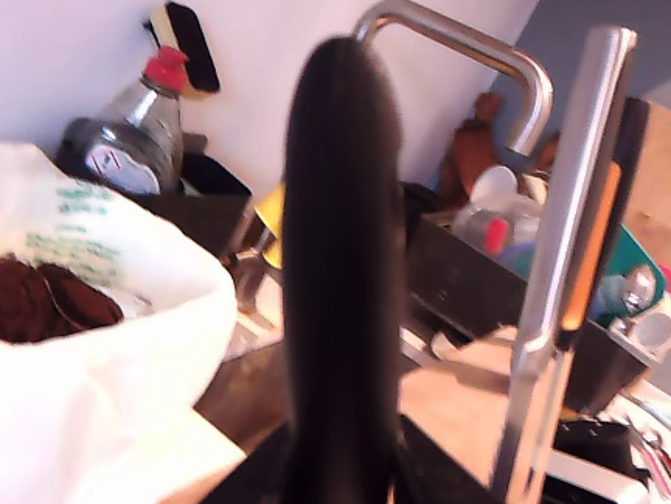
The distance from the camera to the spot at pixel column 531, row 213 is 1.042 m.
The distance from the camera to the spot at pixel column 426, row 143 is 1.334 m.
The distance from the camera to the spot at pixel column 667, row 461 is 1.025 m.
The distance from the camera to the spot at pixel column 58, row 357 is 0.314 m.
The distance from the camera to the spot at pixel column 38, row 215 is 0.490 m.
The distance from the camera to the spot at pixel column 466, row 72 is 1.337 m.
